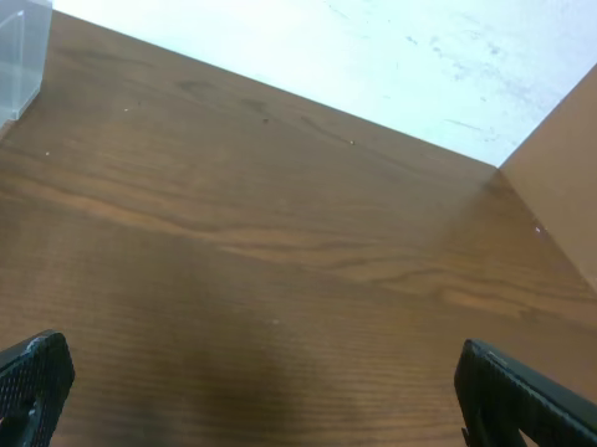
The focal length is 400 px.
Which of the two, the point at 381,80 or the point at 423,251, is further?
the point at 381,80

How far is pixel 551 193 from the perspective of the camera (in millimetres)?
632

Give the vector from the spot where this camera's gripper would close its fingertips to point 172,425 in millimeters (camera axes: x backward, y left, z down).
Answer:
(-116, 58, 74)

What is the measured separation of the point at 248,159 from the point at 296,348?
0.217m

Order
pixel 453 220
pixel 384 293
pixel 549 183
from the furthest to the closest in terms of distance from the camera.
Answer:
pixel 549 183, pixel 453 220, pixel 384 293

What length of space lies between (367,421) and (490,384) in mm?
207

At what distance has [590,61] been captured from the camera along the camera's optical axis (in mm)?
619

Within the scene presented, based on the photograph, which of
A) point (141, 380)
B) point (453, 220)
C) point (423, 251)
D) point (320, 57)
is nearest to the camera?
point (141, 380)

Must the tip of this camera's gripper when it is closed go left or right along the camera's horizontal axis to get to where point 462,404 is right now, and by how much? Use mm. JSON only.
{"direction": "right", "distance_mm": 47}

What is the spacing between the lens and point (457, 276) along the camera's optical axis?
1.423 ft

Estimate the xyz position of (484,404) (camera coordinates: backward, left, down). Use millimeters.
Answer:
(-86, -38, 37)

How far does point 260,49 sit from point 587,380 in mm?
527

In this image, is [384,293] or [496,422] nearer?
[496,422]

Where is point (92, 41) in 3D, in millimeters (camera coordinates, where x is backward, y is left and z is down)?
(-465, 250, -222)

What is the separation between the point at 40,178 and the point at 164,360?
6.79 inches

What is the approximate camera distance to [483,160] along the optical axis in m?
0.726

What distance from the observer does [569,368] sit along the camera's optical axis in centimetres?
40.3

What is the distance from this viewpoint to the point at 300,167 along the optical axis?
0.458m

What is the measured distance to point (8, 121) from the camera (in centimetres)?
31.2

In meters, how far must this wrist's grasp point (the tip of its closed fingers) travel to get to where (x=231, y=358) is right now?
0.172

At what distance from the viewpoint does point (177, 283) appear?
276 mm

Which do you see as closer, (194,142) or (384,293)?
(384,293)

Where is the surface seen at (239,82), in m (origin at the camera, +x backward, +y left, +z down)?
(-0.551, 0.082, -0.195)

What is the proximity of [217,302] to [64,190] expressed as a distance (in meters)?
0.144

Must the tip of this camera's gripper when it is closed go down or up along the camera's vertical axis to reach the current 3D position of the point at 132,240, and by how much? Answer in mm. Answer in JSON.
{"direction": "up", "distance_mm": 22}

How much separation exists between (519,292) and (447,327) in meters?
0.146

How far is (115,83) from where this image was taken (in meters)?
0.420
